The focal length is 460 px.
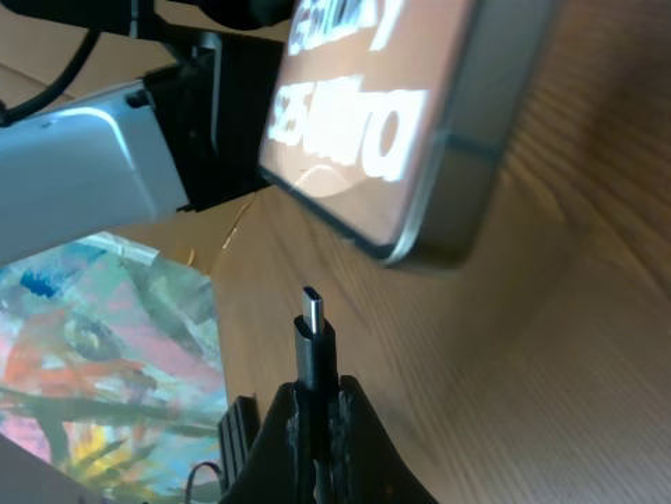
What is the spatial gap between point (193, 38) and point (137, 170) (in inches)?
2.34

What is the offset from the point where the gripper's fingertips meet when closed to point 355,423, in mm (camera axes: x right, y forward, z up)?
(10, -21, 6)

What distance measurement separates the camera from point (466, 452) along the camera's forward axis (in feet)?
1.044

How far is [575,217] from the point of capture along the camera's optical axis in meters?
0.316

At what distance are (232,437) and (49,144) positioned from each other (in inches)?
17.91

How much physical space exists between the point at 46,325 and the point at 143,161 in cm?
83.8

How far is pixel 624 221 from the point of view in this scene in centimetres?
28.9

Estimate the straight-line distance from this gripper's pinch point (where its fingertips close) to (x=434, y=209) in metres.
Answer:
0.065

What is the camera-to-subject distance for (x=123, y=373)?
3.177 feet

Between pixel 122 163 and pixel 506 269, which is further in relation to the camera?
pixel 506 269

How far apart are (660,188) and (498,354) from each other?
143 millimetres

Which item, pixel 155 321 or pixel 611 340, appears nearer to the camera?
pixel 611 340

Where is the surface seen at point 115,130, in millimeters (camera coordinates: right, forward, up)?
(-90, 179, 49)

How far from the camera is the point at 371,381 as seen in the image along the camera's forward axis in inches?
16.34

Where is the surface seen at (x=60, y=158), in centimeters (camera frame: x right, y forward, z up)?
(-11.1, 17.5, 3.8)

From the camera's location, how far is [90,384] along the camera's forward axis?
96.0 cm

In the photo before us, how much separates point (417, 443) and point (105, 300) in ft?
2.349

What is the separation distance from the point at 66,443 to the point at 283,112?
1.234m

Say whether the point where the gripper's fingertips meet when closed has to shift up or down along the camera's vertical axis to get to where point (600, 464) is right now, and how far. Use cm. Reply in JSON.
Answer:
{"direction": "down", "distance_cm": 8.1}

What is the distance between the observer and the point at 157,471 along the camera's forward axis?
1.173 metres

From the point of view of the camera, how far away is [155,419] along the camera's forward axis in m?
1.071

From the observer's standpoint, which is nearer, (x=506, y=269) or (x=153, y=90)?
(x=153, y=90)

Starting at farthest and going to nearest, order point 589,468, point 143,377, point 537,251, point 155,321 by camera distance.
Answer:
point 143,377 > point 155,321 > point 537,251 > point 589,468

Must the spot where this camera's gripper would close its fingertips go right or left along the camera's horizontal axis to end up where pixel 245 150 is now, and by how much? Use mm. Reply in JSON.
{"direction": "left", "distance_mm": 33}

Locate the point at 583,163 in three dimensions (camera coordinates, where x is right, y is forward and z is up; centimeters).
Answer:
(17.2, 32.4, 6.2)

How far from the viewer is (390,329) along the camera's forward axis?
1.372 feet

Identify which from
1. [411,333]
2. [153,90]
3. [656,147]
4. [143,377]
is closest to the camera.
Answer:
[153,90]
